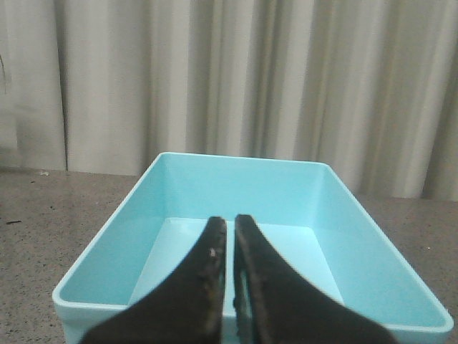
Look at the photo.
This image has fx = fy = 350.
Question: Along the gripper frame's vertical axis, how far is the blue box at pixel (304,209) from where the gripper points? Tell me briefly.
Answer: Move 18.0 cm down.

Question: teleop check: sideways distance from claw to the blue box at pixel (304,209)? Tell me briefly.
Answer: 11.5 cm right, approximately.

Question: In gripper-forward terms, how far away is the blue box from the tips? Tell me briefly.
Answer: Something like 35.8 cm.

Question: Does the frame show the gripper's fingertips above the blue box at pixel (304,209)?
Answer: No.

